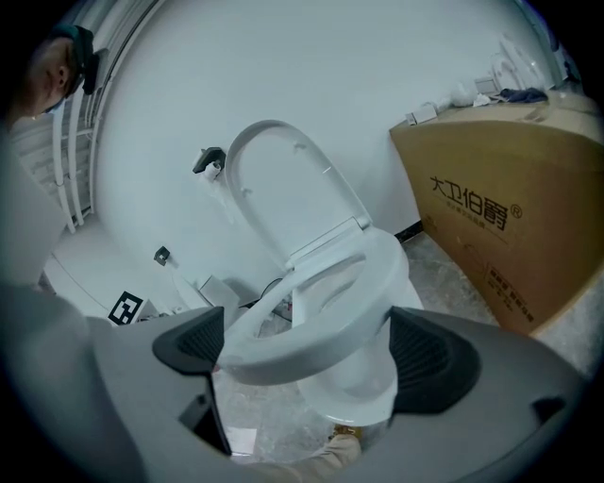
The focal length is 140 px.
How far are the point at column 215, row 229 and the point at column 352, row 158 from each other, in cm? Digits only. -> 94.4
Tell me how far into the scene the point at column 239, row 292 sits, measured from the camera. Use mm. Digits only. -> 1269
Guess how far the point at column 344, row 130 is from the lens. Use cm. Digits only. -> 54.7
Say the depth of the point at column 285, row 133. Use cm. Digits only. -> 42.2
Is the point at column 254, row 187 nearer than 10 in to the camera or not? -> no
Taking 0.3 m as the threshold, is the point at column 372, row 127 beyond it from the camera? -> yes
